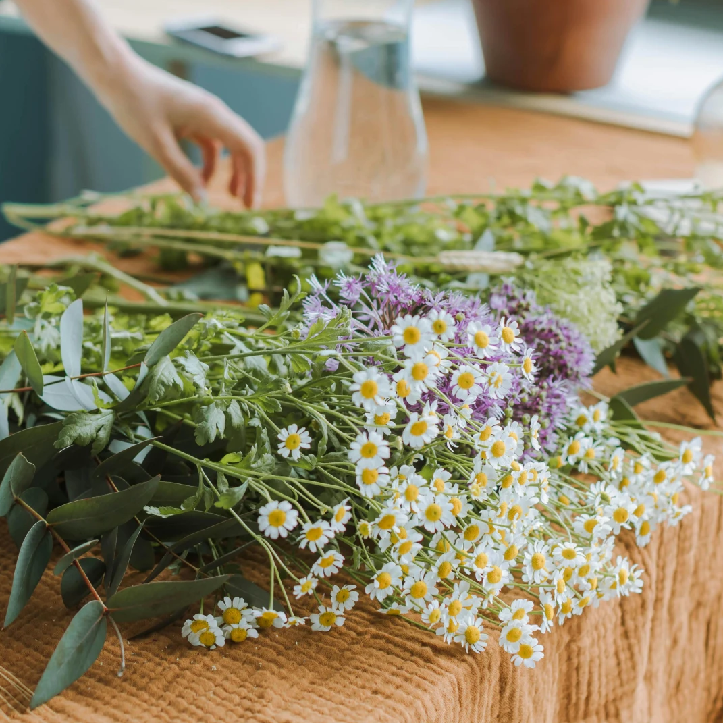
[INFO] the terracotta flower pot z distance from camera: 7.2 feet.
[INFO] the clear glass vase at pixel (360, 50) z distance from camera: 5.5 feet.
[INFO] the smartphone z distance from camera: 7.9 feet.
